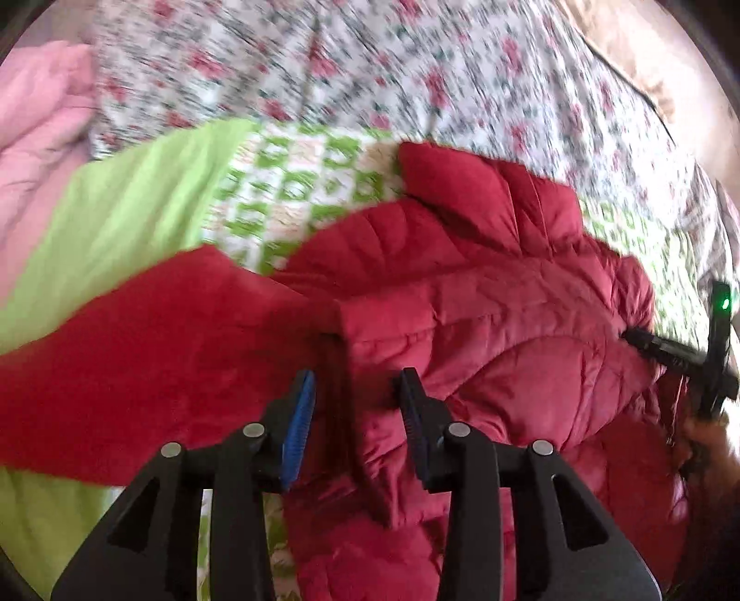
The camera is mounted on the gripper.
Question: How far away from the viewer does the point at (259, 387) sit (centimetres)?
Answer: Close to 14.0 cm.

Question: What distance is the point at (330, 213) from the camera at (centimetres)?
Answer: Approximately 28.6 cm.

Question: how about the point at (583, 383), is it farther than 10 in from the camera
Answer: No.

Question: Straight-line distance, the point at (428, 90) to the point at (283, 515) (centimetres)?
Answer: Close to 43.2 cm.

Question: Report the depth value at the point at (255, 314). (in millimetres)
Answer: The camera is 157 mm from the point at (255, 314).

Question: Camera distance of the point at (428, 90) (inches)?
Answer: 10.7 in, roughly.

